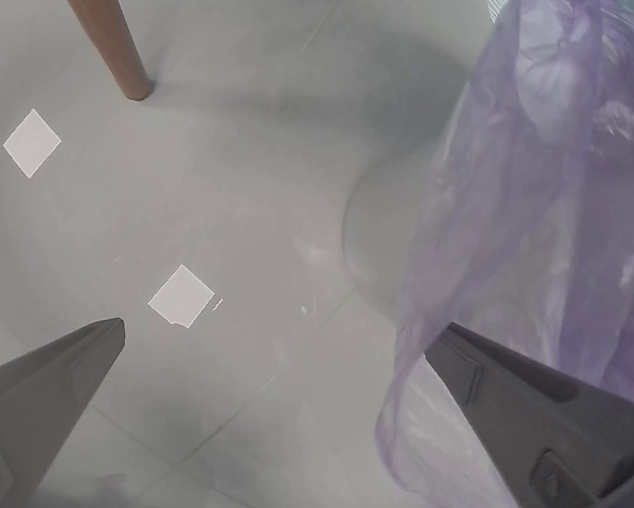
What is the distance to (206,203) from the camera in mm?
284

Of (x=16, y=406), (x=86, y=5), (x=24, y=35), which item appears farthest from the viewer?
(x=24, y=35)

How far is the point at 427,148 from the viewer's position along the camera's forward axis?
0.34 metres

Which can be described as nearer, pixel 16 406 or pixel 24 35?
pixel 16 406

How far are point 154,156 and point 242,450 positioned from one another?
1.078 ft

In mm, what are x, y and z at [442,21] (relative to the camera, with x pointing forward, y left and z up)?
(327, -175, 284)

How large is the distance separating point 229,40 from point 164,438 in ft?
1.41

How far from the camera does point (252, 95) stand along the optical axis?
0.912 ft

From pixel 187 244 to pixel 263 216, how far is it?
7.7 cm

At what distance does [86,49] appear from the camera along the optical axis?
0.731 ft

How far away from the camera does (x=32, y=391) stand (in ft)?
0.17

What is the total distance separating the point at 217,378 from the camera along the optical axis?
1.035 ft

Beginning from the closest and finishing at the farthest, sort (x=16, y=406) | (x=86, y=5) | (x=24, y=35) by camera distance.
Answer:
1. (x=16, y=406)
2. (x=86, y=5)
3. (x=24, y=35)

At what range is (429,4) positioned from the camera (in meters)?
0.32

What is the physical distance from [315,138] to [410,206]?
12.8cm

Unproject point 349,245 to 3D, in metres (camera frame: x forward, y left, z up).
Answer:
(0.331, -0.033, 0.008)

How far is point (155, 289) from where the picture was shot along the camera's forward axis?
284 mm

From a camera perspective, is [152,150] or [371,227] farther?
[371,227]

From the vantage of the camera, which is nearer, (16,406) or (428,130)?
(16,406)

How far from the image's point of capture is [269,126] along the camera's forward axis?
288mm

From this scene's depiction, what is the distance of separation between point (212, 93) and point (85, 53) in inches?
5.82

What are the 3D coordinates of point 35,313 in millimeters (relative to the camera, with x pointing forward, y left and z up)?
(252, 278, -79)

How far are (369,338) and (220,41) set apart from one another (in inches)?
13.98
